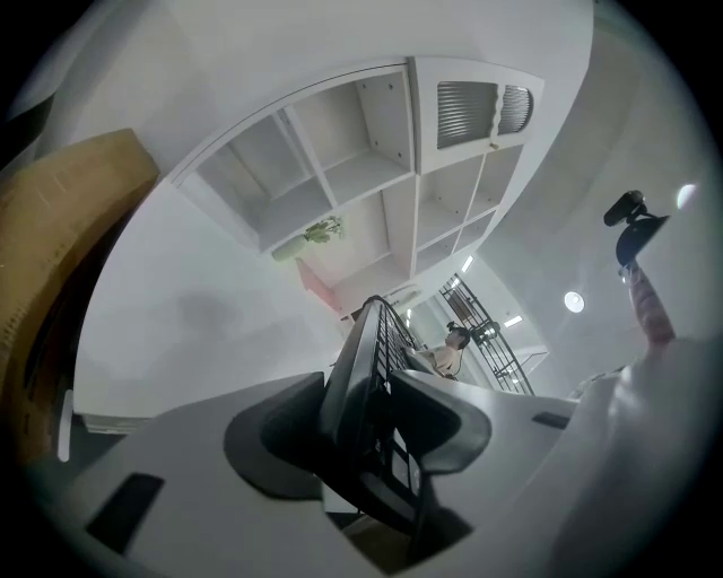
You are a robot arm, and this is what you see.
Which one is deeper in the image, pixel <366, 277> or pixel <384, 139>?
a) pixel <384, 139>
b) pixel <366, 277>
b
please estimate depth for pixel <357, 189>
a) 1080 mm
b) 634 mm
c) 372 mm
c
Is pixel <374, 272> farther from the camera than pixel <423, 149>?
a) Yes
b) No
a
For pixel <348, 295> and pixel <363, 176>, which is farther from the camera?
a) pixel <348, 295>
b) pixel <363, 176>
a
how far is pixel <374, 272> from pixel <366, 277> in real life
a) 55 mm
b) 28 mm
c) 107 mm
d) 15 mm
a
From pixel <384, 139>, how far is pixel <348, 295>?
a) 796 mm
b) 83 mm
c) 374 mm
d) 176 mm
a
